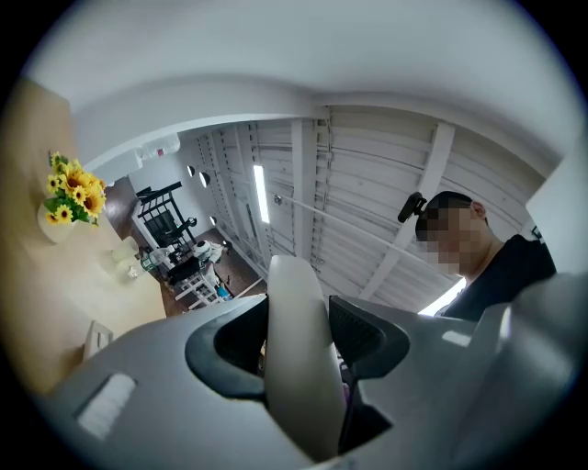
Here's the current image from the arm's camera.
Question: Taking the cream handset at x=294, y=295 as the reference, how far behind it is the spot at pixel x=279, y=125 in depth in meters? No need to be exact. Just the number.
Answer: 2.1

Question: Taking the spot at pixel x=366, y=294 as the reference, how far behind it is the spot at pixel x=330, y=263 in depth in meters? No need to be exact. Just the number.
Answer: 0.6

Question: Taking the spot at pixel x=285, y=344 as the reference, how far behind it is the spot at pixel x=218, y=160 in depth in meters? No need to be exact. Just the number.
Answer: 3.8

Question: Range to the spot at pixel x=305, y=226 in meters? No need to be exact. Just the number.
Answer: 2.6

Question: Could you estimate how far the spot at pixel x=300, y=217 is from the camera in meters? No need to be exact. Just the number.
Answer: 2.5

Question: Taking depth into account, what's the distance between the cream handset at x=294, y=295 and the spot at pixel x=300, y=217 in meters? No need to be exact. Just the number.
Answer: 2.4

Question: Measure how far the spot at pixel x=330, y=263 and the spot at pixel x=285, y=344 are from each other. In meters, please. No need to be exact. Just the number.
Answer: 3.1

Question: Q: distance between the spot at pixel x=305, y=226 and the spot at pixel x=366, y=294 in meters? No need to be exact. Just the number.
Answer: 1.8

